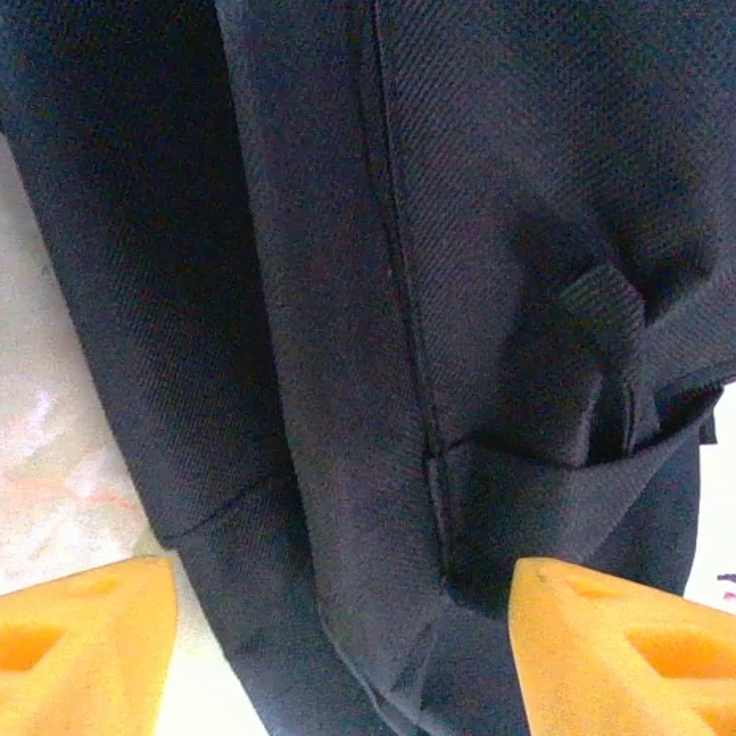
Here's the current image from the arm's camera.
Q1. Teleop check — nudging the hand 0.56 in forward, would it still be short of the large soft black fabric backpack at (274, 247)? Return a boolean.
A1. true

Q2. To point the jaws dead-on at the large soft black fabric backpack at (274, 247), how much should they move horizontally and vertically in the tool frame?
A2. 0.4 in left; 1.5 in up

